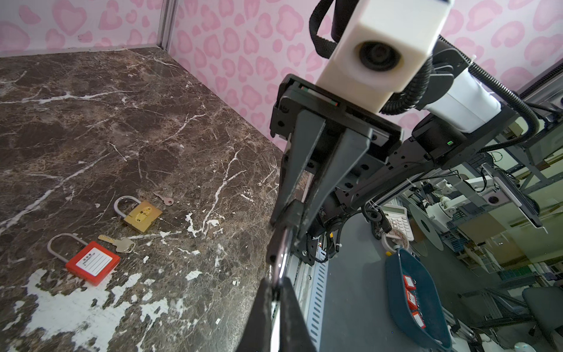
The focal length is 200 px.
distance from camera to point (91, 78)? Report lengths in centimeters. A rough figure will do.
48 cm
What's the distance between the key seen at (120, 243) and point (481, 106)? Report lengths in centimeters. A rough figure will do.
57 cm
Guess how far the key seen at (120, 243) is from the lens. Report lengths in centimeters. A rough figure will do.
32 cm
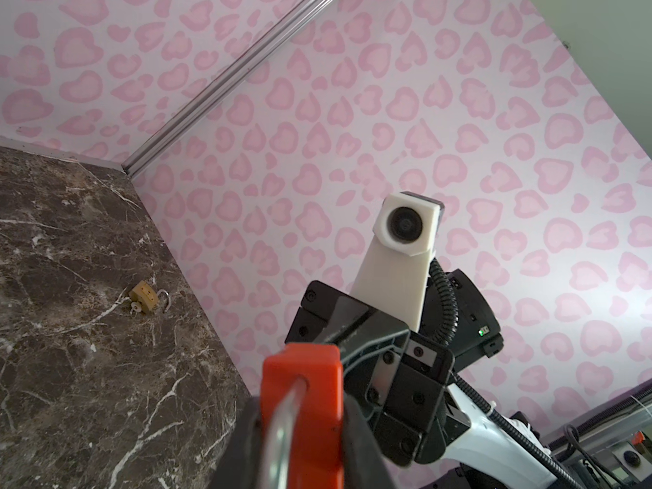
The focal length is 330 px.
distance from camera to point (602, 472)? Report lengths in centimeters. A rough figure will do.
57 cm
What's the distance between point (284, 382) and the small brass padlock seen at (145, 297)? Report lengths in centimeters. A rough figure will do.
58 cm
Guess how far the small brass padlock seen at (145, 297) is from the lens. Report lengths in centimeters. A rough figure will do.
57 cm
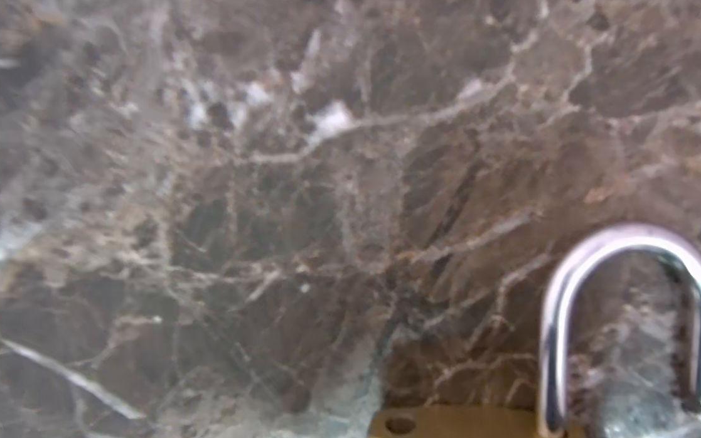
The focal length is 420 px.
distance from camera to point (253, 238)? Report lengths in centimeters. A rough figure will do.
11 cm
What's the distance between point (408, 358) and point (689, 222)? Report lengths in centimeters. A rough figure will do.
7 cm
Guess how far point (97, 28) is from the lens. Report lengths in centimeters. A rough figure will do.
11 cm
